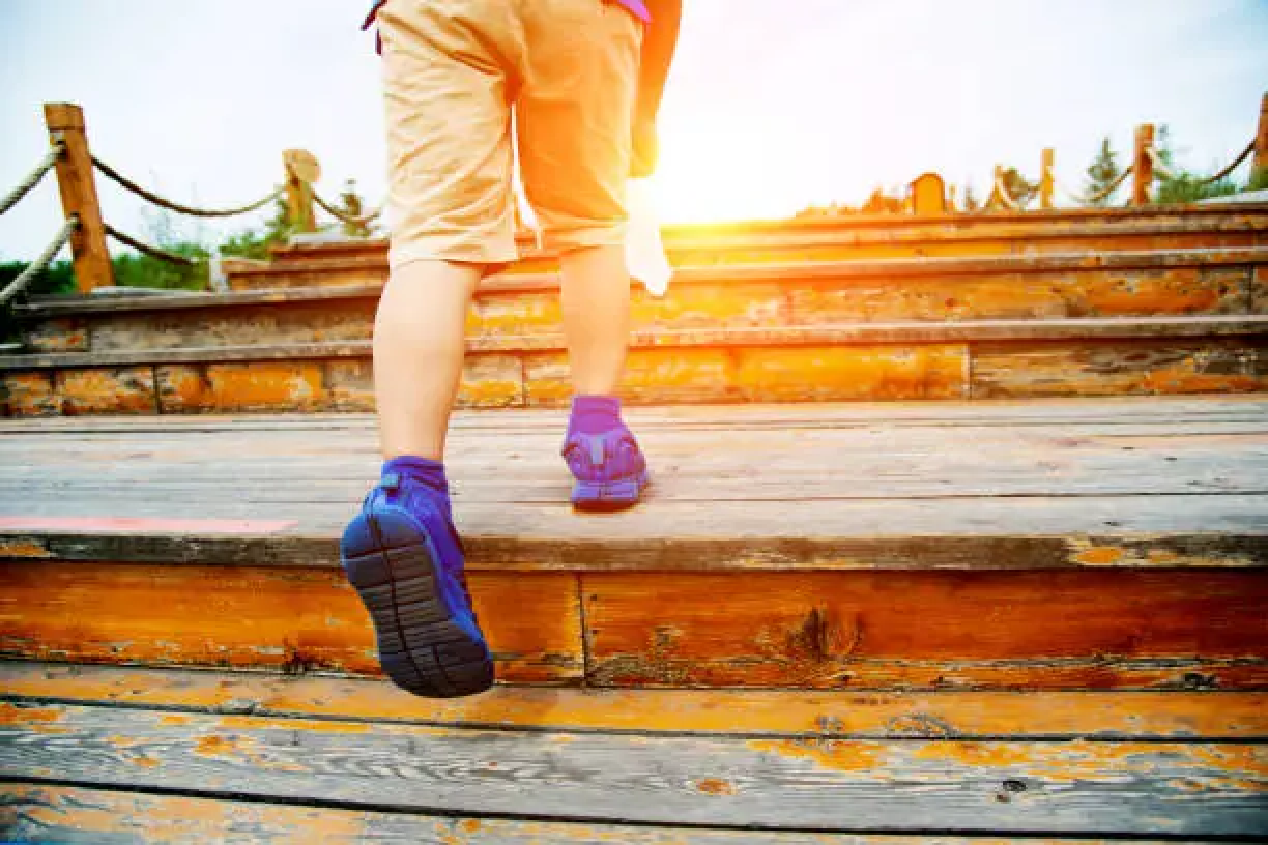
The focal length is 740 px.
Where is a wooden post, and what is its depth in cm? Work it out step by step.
Pixel: (79, 197)
Edge pixels: (63, 104), (98, 286)
Size in pixels = √((98 − 63)² + (286 − 104)²) = 185 px
Actual size ≈ 58.6 cm
Depth = focal length × actual size / size in pixels = 740 × 58.6 / 185 = 234.4 cm
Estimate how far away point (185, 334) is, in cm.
186.6
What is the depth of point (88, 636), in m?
0.952
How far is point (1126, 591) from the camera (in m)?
0.825
